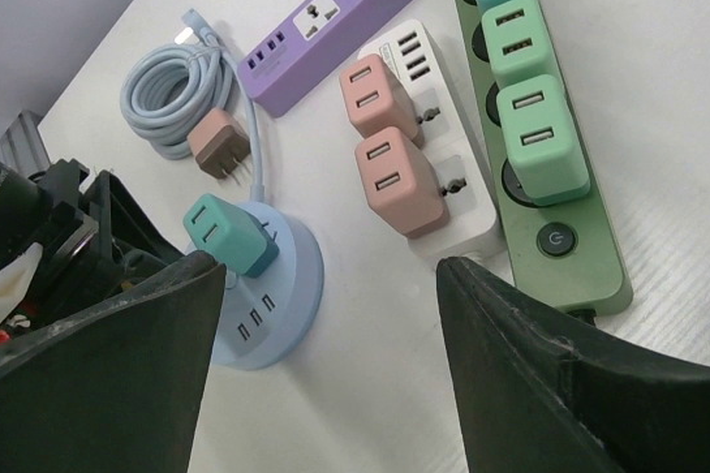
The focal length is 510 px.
Left/right direction to push the brown plug located at (220, 146) to the white strip located at (460, 171): right.
The brown plug located at (220, 146) lies, in relation to the green strip located at (568, 245), on the left side of it in the image.
The side of the image the green strip located at (568, 245) must move toward to reach the purple power strip located at (334, 20) is the left.
the depth move for the purple power strip located at (334, 20) to reach the green strip located at (568, 245), relative to the camera, is closer
On the horizontal axis of the image, the hub located at (282, 297) is positioned relative to the gripper on the left.
Relative to the brown plug located at (220, 146), the white strip located at (460, 171) in camera depth is closer.
